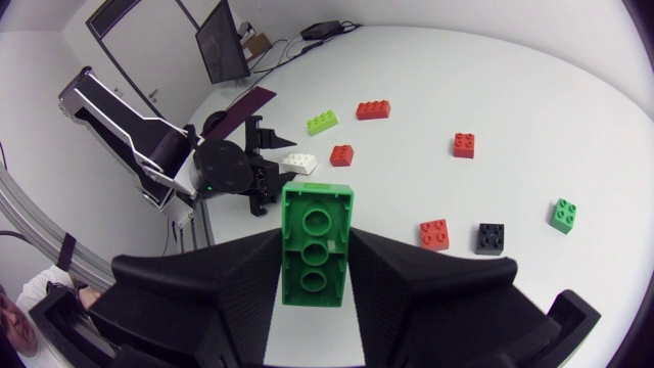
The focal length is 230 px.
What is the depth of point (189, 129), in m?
0.25
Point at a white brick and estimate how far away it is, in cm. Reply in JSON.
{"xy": [299, 162], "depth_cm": 40.8}
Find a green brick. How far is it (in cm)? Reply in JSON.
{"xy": [318, 245], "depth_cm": 11.1}
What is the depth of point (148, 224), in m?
1.54
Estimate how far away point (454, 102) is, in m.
0.36
